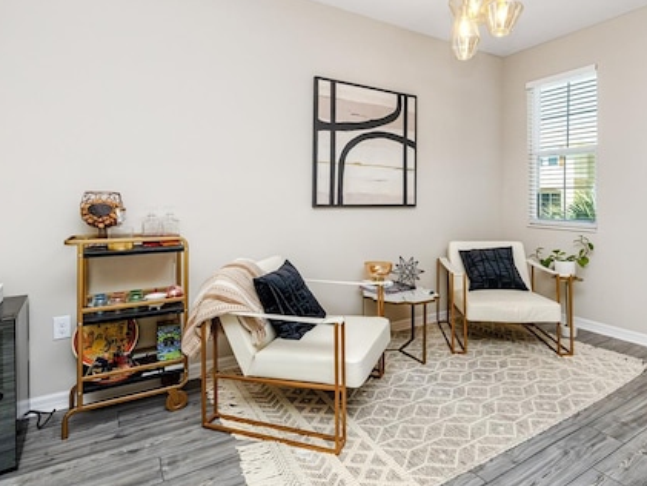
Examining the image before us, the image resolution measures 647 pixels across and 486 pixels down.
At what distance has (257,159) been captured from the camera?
113 inches

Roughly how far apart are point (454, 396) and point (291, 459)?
1.06 metres

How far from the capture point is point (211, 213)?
8.98ft

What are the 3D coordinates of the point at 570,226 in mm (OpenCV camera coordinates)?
(2307, -154, 3520)

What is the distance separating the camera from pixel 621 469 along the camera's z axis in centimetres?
172

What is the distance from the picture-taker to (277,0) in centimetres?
285

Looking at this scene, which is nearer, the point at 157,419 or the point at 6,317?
the point at 6,317

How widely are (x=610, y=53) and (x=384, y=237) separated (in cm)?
247

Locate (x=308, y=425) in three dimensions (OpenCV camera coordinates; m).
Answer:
(-0.06, 0.94, 2.19)

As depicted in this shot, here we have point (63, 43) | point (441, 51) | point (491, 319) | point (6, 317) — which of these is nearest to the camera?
point (6, 317)

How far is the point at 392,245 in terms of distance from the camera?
11.5 ft

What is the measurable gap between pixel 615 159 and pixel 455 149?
53.2 inches

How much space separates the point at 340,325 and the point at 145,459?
106cm

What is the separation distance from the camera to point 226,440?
211 cm

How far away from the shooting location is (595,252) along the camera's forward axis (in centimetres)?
335

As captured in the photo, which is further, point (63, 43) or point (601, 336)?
point (601, 336)

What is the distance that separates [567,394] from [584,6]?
9.48ft

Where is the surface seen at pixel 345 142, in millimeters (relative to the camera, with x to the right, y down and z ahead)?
(189, -818, 3168)

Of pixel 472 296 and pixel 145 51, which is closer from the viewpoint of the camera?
pixel 145 51

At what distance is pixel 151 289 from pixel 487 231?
319 centimetres

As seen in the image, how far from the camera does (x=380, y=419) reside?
7.29 feet

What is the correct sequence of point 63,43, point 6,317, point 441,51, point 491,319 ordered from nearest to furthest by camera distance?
point 6,317 < point 63,43 < point 491,319 < point 441,51

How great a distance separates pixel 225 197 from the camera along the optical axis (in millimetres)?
2776
